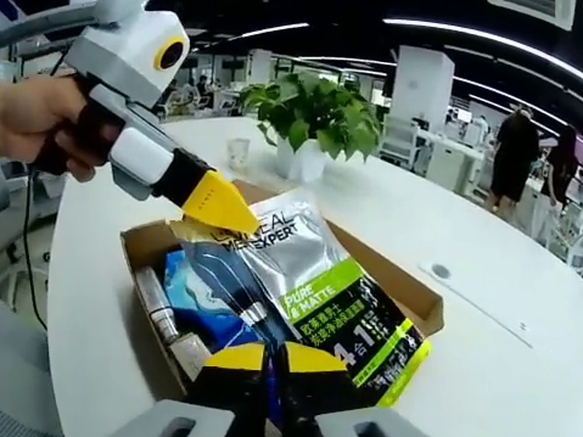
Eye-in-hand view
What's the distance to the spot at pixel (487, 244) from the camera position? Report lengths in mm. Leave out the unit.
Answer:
552
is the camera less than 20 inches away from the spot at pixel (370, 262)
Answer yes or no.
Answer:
yes
